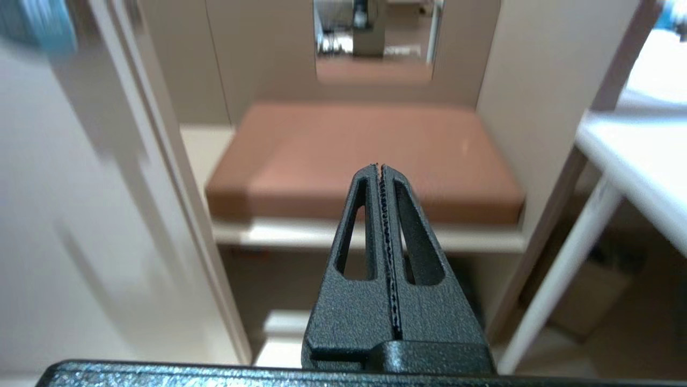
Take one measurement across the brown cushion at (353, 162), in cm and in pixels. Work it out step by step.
Physical size ≈ 66.3 cm
Opposite edges: (220, 160), (506, 165)
Size in the image = √((506 - 220)² + (165 - 160)²) = 286 px
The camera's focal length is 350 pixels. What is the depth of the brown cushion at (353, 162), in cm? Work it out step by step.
Depth = focal length × physical size / size in the image = 350 × 66.3 / 286 = 81.1 cm
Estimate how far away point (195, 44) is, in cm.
96.3
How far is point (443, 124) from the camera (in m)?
0.952
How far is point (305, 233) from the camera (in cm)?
75.4
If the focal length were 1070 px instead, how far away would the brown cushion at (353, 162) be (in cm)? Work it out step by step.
Depth = focal length × physical size / size in the image = 1070 × 66.3 / 286 = 248.0 cm
